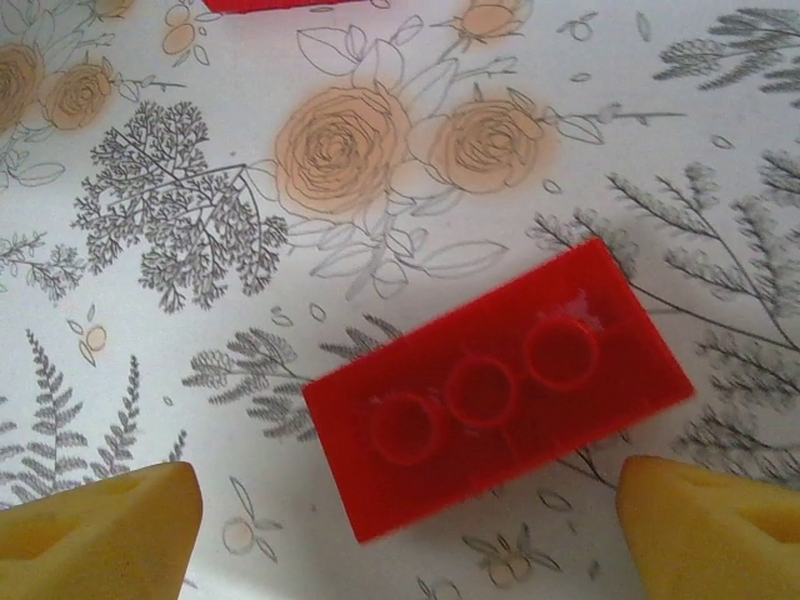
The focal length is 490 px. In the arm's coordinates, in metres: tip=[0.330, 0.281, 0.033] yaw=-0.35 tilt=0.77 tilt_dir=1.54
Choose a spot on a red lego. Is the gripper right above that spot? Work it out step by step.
Red lego: pixel (551, 363)
Going straight down, the gripper lands at: (409, 485)
Error right in the image: about 0.028 m
Error up in the image: about 0.021 m
Image right, in the arm's axes = (cos(yaw), sin(yaw)) = (cos(-0.35), sin(-0.35)) = (0.939, -0.343)
Image up, in the arm's axes = (-sin(yaw), cos(yaw)) = (0.343, 0.939)
Move = error right * image right + error up * image up = 0.028 * (0.939, -0.343) + 0.021 * (0.343, 0.939) = (0.033, 0.010) m
New position = tip + move = (0.330, 0.281) + (0.033, 0.010) = (0.363, 0.291) m
Distance to move = sqrt(0.033^2 + 0.010^2) = 0.034 m
Lined up (within 0.02 m)? 0.034 >= 0.02, so no
